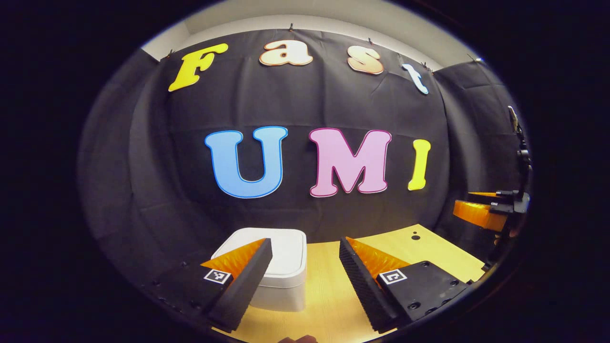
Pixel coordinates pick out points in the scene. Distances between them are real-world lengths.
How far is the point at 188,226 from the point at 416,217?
1.31m

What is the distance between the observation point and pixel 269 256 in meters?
0.13

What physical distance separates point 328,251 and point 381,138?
0.66m

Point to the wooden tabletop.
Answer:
(329, 304)

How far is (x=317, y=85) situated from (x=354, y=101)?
0.575ft

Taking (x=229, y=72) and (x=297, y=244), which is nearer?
(x=297, y=244)

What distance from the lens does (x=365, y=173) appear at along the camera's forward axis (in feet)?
2.05

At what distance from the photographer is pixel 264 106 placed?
21.40 inches

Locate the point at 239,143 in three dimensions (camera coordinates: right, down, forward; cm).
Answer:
(-26.3, -15.0, 56.3)

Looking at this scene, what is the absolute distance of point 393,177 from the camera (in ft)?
2.10

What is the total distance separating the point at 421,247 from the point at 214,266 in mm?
907

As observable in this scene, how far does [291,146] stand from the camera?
58.6cm

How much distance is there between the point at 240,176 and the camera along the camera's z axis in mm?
585

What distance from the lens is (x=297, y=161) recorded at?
603mm

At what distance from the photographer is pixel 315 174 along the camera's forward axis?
622 millimetres

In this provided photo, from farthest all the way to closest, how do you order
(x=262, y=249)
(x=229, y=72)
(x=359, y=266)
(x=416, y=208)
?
(x=416, y=208) → (x=229, y=72) → (x=262, y=249) → (x=359, y=266)

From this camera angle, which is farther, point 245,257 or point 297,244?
point 297,244

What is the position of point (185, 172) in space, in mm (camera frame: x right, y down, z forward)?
(-565, -22, 557)
